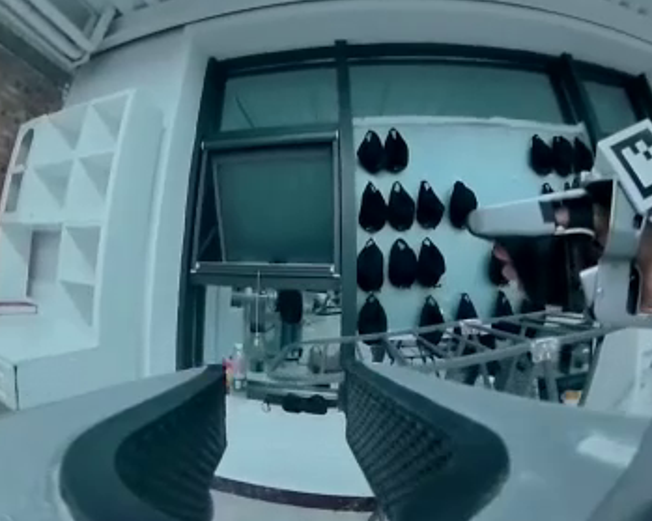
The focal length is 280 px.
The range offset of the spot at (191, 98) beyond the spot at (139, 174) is 1.1 ft.
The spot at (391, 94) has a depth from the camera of 5.5 ft.
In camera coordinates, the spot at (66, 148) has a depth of 3.3 ft.
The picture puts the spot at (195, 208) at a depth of 5.0 ft.
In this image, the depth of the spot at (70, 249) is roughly 3.2 ft.
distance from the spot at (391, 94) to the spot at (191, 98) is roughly 4.3 ft
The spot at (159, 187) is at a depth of 4.1 ft.
